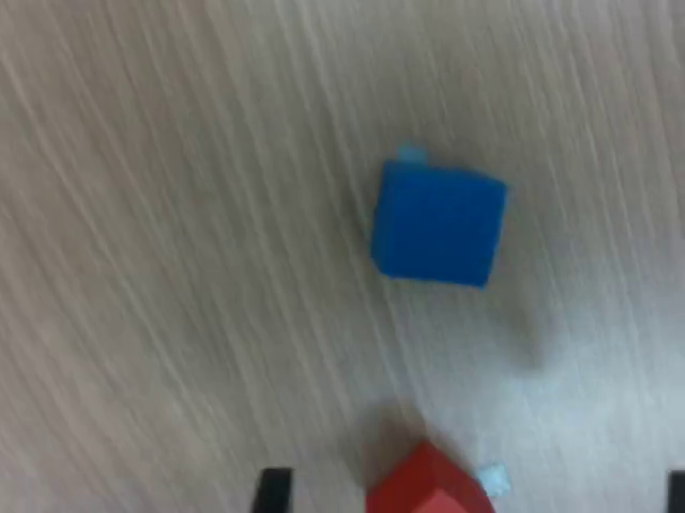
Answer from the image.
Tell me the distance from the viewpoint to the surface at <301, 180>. About 169 millimeters.
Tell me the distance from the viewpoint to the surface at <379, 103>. About 165 millimeters.
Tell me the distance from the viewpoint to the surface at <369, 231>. About 173 millimeters.
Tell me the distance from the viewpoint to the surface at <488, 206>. About 147 millimeters.
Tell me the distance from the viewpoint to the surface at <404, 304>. About 179 millimeters.
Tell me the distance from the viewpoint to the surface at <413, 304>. About 179 millimeters.
